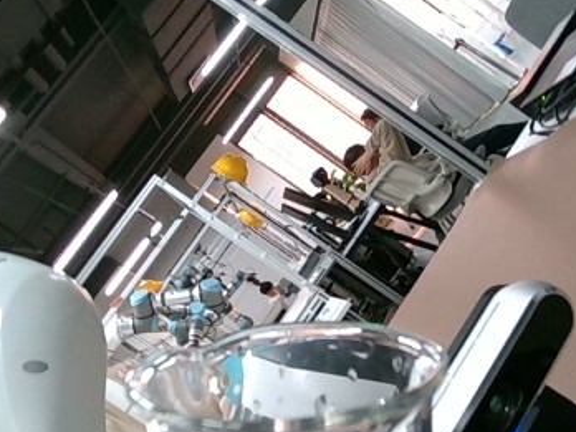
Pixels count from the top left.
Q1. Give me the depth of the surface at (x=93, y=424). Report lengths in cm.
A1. Estimated at 36.5 cm.

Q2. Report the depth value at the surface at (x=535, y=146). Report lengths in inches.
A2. I'd say 43.6 in.

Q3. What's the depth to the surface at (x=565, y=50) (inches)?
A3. About 46.3 in.

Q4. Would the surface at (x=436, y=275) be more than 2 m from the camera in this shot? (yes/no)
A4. No

